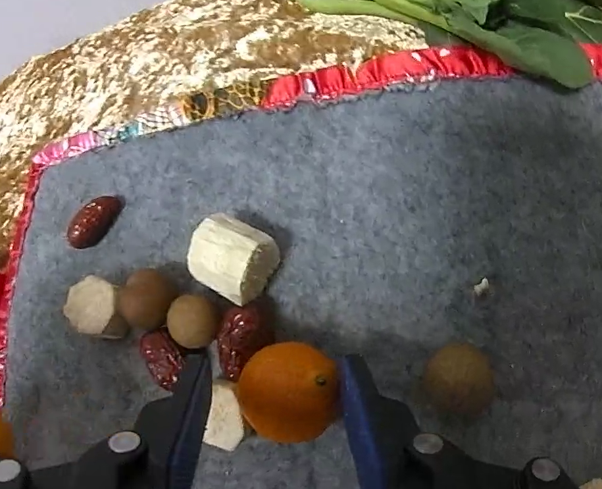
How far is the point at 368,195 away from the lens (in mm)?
130

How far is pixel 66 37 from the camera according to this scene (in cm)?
25.9

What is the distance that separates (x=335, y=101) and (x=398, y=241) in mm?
56

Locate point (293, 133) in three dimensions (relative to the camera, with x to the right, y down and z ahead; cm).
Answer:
(-0.2, -4.1, 14.6)

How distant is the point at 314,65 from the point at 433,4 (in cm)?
5.7

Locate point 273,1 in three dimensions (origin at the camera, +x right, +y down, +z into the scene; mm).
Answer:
(-13, -131, 191)

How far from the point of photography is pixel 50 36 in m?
0.254

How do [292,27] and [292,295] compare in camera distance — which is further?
[292,27]

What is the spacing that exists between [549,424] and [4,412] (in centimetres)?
24.4

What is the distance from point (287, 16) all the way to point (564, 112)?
0.446 feet

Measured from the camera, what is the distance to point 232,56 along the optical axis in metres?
0.182

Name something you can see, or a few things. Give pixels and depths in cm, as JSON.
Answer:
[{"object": "mat", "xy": [538, 228], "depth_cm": 10.6}, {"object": "gold cloth", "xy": [144, 50], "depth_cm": 21.3}, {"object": "lone longan", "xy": [458, 378], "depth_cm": 9.7}]

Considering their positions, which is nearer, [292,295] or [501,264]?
[501,264]

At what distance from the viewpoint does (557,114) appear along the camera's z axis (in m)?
0.107

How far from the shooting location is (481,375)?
0.096m

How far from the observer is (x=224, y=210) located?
0.151 meters

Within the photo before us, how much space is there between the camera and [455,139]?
121mm

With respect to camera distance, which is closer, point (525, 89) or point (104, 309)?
point (525, 89)
